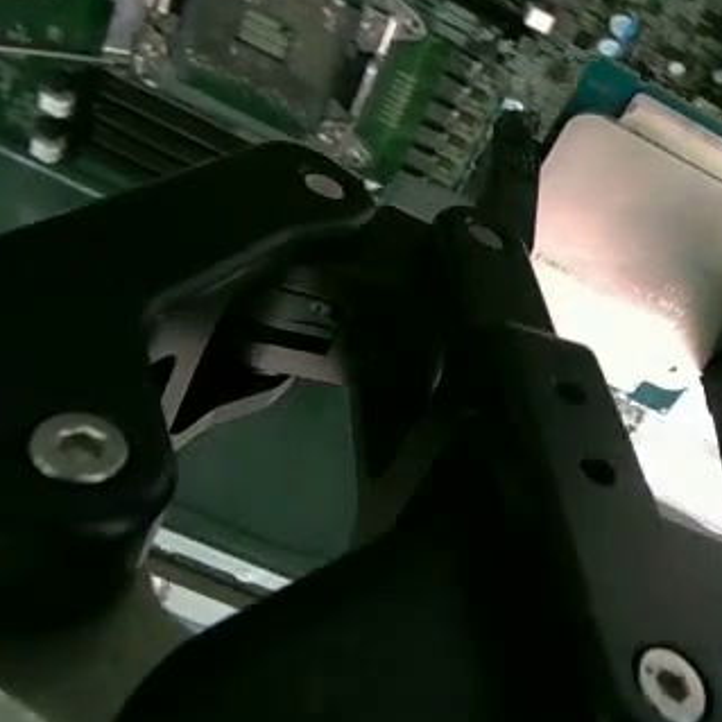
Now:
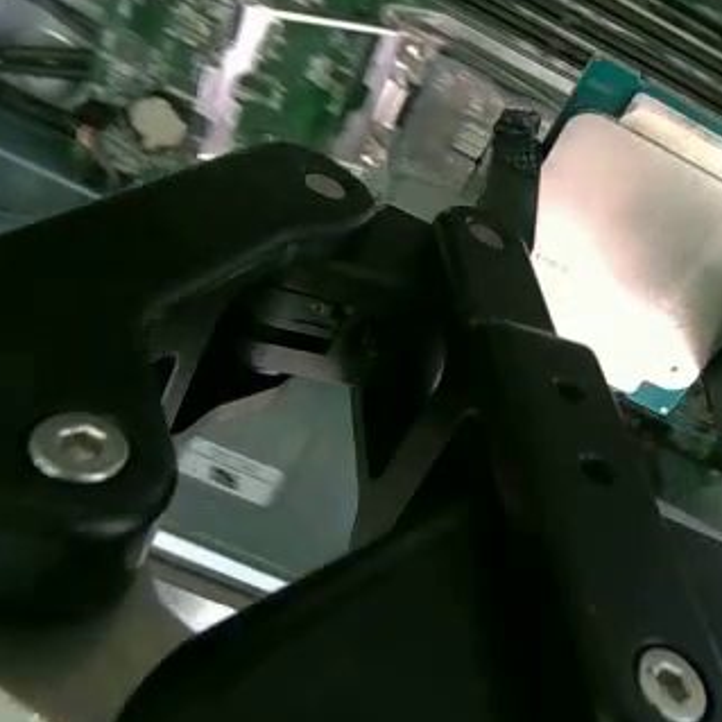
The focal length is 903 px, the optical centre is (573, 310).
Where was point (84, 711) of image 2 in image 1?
on the gripper
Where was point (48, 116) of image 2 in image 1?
out of view
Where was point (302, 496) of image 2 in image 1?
hidden
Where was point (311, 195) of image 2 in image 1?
on the gripper
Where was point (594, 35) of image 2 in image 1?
out of view
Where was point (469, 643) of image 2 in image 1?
on the gripper
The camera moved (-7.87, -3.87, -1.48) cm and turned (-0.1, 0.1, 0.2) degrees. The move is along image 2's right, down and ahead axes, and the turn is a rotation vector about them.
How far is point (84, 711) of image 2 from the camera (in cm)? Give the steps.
Match in image 1: it moves with the camera, so can't triangulate
Estimated depth ≈ 5.7 cm
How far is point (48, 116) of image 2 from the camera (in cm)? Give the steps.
Match in image 1: out of view, so can't triangulate
Estimated depth ≈ 36.5 cm
